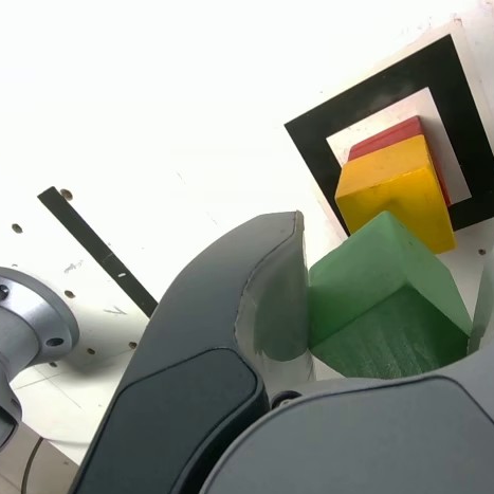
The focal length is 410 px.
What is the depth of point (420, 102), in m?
0.219
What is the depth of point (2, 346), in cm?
32.6
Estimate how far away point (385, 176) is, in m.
0.166
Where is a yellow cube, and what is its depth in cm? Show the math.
Location: (394, 179)
Opposite edges: (344, 220), (440, 190)
Apparent span = sqrt((440 - 344)**2 + (220 - 190)**2) = 101 px
True span ~ 4.0 cm
Distance from the camera = focal length * true span / apparent span = 410 * 4.0 / 101 = 16.2 cm
